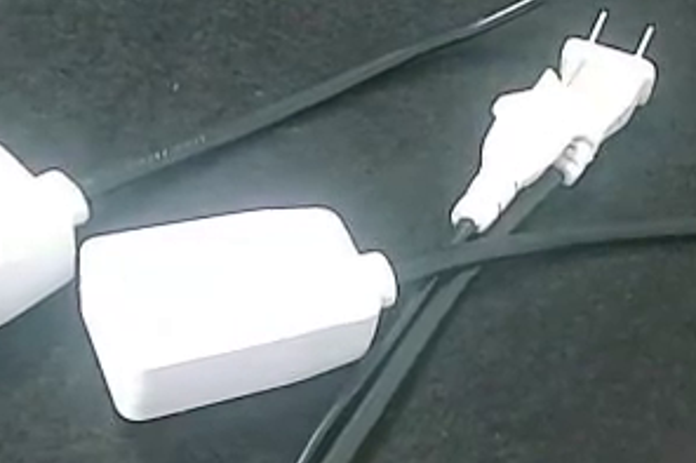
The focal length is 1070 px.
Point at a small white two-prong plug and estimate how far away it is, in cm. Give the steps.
Location: (558, 116)
Edges: (505, 95), (584, 173)
Apparent span = sqrt((584 - 505)^2 + (173 - 95)^2) = 111 px
Physical span ≈ 2.6 cm
Depth = focal length * physical span / apparent span = 1070 * 2.6 / 111 = 25.1 cm
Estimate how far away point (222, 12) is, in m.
0.257
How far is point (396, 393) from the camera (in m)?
0.211
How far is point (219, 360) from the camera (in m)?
0.186
